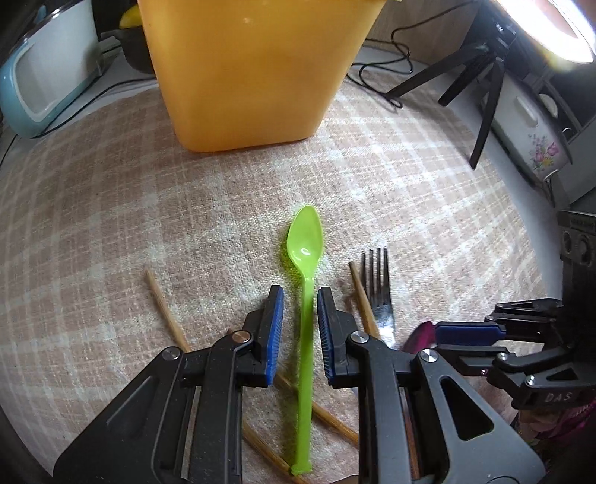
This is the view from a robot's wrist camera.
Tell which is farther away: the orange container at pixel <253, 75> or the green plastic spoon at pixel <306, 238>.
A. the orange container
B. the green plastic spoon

B

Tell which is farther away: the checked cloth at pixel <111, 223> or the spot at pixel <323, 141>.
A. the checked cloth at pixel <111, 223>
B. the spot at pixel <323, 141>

B

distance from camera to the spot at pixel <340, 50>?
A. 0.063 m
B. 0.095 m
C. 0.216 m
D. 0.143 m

B

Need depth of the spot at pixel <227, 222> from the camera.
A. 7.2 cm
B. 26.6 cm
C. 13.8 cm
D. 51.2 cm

C

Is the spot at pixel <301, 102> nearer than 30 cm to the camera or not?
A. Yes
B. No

A

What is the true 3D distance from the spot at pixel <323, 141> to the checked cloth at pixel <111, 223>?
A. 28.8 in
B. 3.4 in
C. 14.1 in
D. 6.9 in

D

